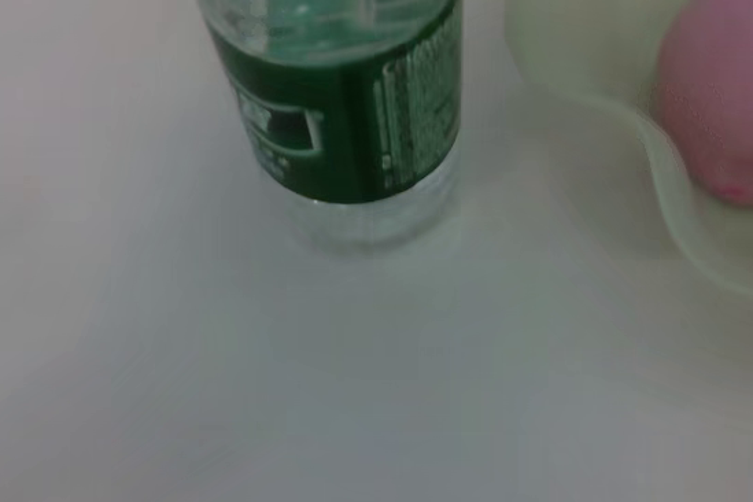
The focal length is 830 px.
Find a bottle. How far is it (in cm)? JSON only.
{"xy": [346, 110], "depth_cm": 18.8}
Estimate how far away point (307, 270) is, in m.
0.249
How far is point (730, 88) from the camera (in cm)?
21.4
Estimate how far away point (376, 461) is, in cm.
22.4
